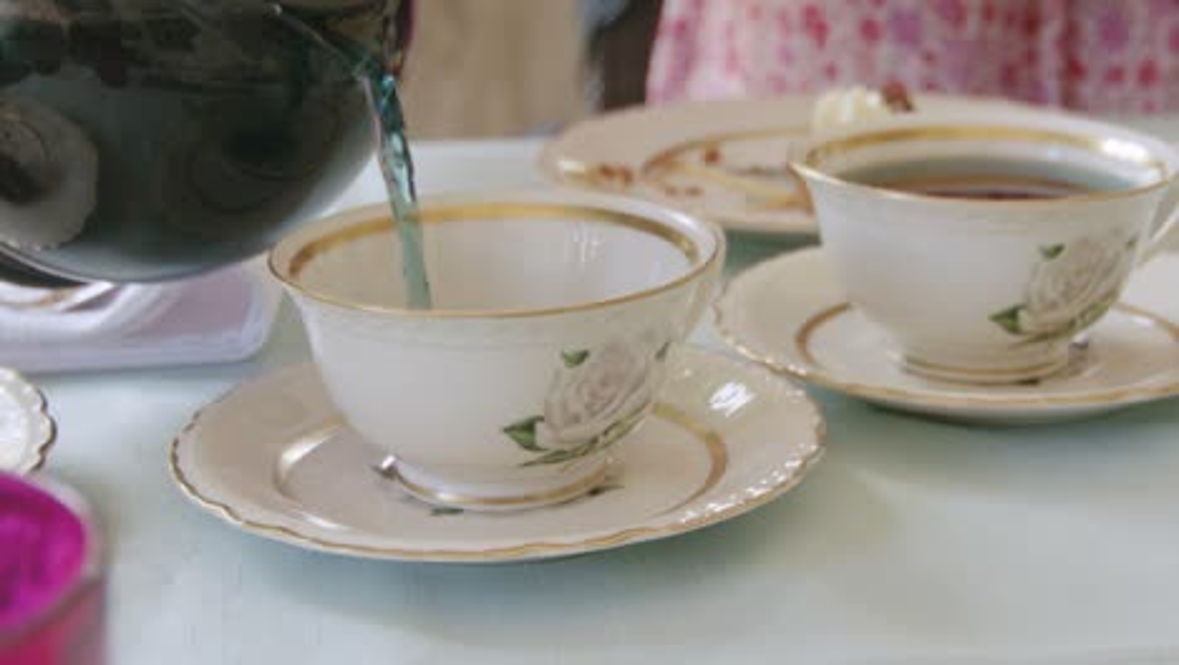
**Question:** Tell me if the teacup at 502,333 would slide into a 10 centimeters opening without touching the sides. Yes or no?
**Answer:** Yes.

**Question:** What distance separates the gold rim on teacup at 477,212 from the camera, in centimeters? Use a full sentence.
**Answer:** Looking through the camera, the gold rim on teacup at 477,212 is about 63.2 centimeters away.

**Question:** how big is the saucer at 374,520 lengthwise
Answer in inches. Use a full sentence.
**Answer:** The real-world length of the saucer at 374,520 comes to approximately 5.7 inches.

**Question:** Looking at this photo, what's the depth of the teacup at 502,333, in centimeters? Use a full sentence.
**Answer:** The teacup at 502,333 has a depth from the camera of 55.4 centimeters.

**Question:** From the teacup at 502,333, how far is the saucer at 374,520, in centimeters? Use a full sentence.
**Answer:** The teacup at 502,333 and the saucer at 374,520 sit about 5.3 centimeters from each other.

